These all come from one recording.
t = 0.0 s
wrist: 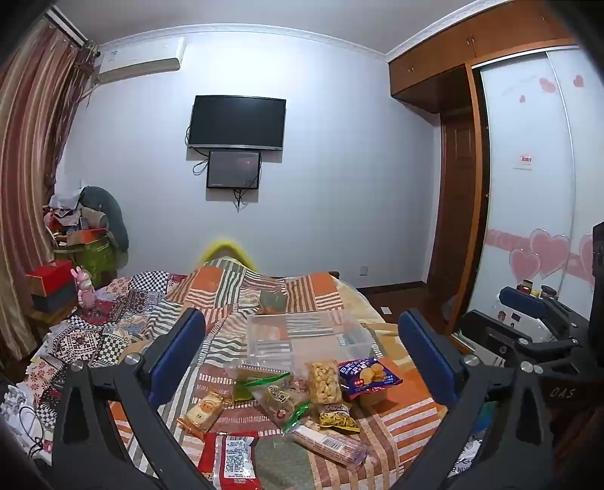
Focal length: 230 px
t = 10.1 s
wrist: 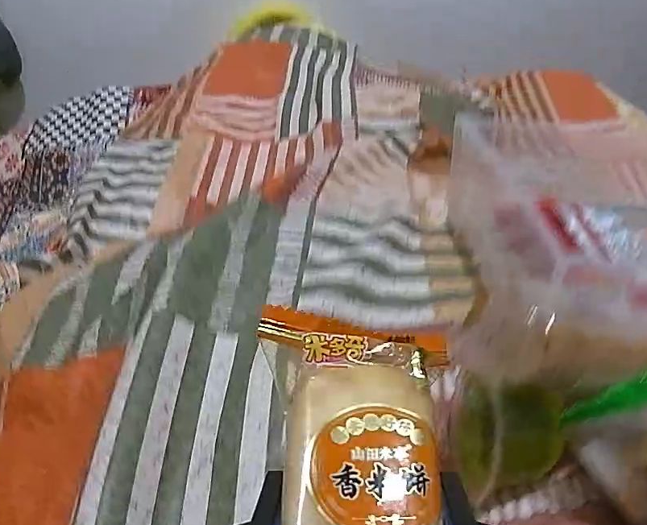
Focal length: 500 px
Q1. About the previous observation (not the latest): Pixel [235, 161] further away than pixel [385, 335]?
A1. yes

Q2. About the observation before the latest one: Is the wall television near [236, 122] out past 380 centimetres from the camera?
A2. no

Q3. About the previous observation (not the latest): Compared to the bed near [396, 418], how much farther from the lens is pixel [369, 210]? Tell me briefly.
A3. It's 180 centimetres farther away.

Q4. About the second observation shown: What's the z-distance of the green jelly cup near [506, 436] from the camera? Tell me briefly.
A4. I'd estimate 15 centimetres.

